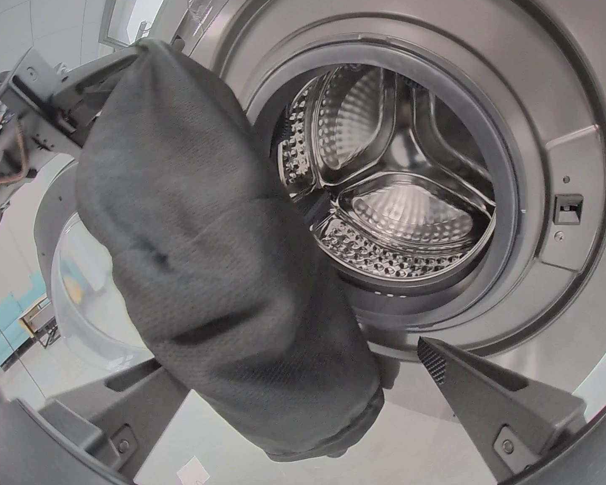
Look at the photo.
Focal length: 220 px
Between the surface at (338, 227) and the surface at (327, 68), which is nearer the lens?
the surface at (327, 68)
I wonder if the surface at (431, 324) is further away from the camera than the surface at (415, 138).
no
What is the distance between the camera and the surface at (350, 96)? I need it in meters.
0.412 metres
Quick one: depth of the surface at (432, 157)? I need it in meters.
0.362 metres
